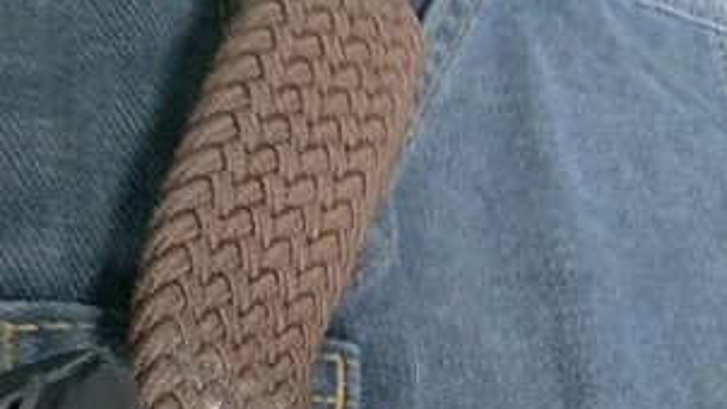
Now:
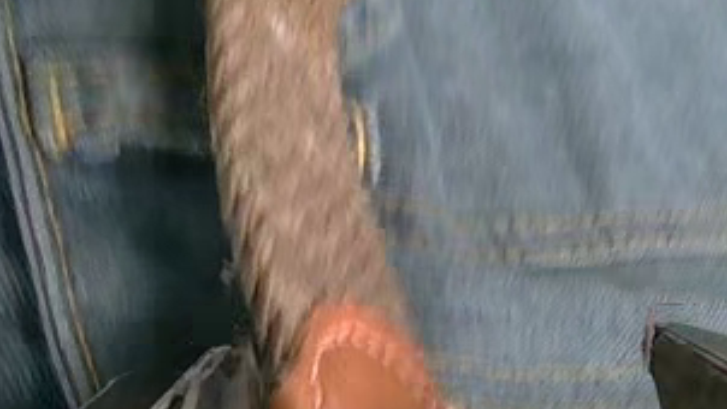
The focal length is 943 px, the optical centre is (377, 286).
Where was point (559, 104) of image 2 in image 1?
[551, 327]
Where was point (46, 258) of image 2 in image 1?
out of view
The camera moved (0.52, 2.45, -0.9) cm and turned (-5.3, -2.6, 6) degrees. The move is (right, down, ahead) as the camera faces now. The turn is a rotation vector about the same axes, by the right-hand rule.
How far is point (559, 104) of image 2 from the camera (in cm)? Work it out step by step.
Match in image 1: (551, 327)
Lens distortion: small
Corrected for the turn = (551, 327) rotated by (5.3, 2.6, -6) degrees = (595, 219)
Disparity in y = 219 - 104 = 115 px
Pixels from centre = 219 - 286 = -67 px
Depth = (focal length × move down - pixels from centre × move ahead) / disparity = (943 × 2.45 - (-67) × (-0.9)) / 115 = (2310.35 - 60.3) / 115 = 2250.05 / 115 = 19.6 cm
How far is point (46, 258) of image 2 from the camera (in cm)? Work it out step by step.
Match in image 1: out of view, so can't triangulate
Depth by eye ≈ 12.1 cm
